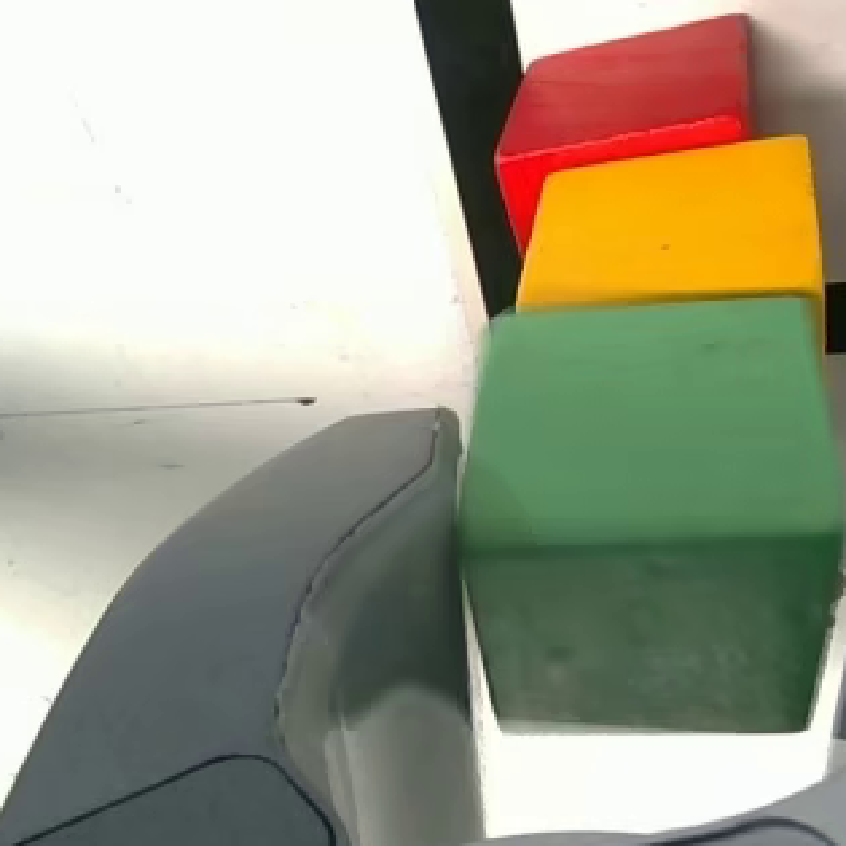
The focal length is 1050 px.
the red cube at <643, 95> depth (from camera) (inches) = 6.7
